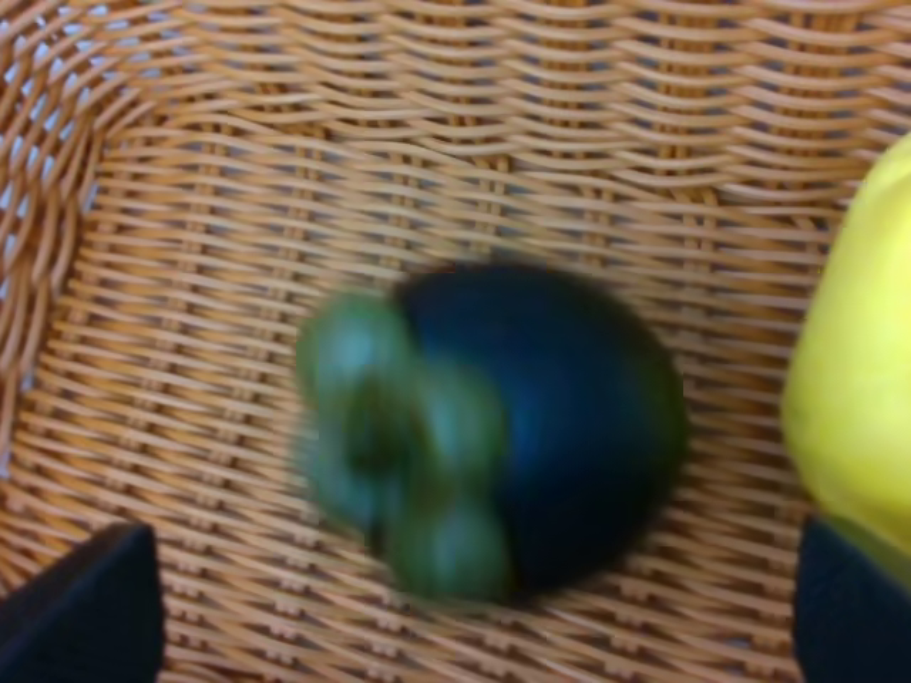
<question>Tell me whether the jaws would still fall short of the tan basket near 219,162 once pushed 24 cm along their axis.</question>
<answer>no</answer>
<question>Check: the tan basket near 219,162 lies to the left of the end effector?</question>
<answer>yes</answer>
